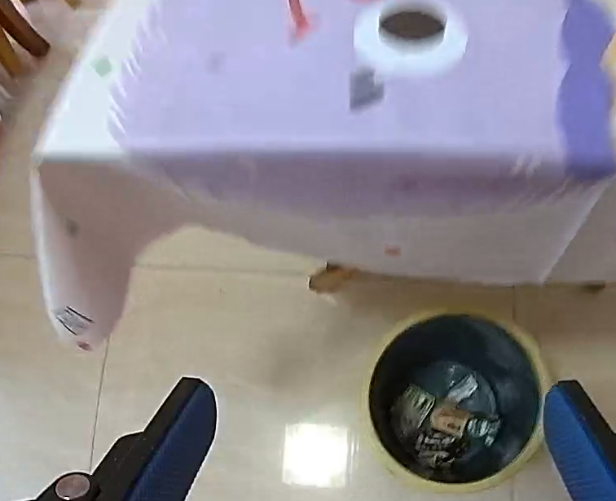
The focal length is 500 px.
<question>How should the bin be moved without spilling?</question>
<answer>Keep it upright.</answer>
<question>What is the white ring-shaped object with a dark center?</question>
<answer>It looks like a roll of white tape or paper.</answer>
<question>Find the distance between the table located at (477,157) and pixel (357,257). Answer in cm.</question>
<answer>13.5 cm</answer>
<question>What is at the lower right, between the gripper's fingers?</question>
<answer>A trash bin with litter inside.</answer>
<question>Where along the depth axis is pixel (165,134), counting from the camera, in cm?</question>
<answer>27.3 cm</answer>
